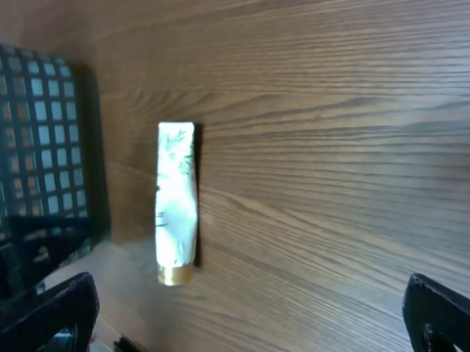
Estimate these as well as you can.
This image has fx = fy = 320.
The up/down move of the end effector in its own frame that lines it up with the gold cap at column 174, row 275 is 22.0 cm down.
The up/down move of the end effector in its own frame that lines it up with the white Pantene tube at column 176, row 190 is 11.2 cm down.
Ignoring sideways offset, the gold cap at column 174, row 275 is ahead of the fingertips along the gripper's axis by 24.9 cm.
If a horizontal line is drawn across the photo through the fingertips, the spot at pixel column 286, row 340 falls below it.
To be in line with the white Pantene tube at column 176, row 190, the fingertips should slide 9.2 cm to the left.
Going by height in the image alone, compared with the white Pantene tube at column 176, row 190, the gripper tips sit lower.
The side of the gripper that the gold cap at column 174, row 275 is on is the left.
